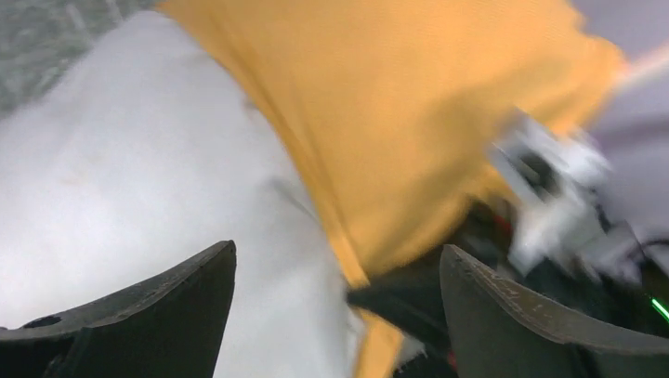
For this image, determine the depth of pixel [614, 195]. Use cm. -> 68.7
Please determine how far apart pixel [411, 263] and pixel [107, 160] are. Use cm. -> 20.0
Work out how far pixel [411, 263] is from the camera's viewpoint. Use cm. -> 27.4
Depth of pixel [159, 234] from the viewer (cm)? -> 23.6
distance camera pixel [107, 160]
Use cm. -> 23.8
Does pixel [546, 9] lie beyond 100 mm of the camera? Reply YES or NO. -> YES.
